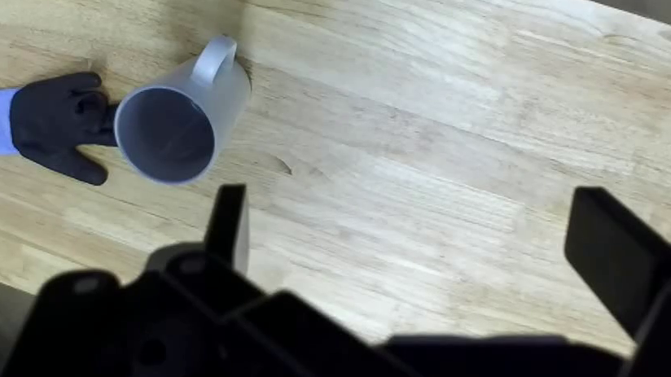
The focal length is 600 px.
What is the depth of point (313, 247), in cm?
62.8
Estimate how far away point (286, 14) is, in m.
0.537
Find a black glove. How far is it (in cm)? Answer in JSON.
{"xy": [63, 113], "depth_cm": 60.1}
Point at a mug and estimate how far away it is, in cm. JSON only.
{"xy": [178, 113], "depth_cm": 55.9}
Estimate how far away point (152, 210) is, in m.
0.649
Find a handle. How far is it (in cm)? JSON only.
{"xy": [215, 60], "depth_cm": 45.6}
